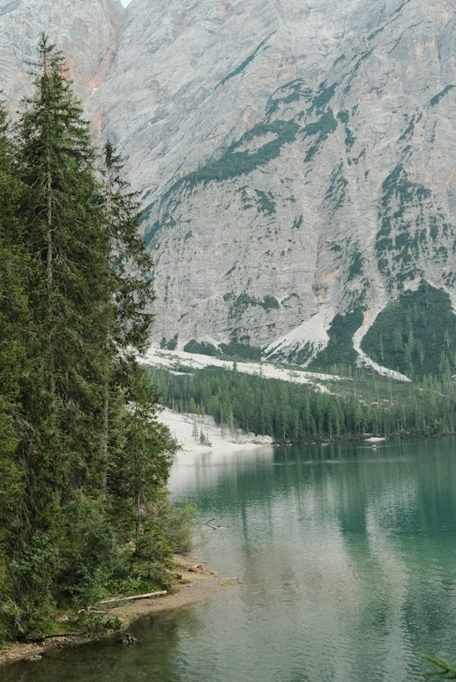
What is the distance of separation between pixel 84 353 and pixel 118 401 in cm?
718

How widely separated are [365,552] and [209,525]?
66.6ft

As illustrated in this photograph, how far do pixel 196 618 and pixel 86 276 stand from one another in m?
16.6

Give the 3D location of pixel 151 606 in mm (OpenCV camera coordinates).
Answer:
(-3754, 12840, 41596)

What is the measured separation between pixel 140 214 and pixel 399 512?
44.8m

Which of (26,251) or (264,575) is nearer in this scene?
(26,251)

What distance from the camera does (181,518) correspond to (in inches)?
2182

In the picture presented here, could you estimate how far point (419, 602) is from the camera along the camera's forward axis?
1702 inches

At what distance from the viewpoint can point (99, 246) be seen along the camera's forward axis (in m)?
40.8

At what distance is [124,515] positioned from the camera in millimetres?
43996

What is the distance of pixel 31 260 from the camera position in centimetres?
3688

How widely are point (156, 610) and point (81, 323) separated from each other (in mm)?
14201

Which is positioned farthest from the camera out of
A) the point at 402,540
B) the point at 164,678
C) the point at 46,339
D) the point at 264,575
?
the point at 402,540

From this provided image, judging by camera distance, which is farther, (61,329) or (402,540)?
(402,540)

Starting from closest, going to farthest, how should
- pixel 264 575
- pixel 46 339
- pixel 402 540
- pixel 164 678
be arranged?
1. pixel 164 678
2. pixel 46 339
3. pixel 264 575
4. pixel 402 540

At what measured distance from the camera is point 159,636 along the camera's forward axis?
36217mm

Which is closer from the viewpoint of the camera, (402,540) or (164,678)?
(164,678)

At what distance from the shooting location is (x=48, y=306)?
3622 centimetres

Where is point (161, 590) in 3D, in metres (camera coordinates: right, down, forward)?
(-3.50, 12.93, 44.49)

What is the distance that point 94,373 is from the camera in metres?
39.8

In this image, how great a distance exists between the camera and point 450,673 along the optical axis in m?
8.88

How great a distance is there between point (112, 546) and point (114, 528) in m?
3.89

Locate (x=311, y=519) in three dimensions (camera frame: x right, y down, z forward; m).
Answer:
(7.49, 16.12, 77.89)
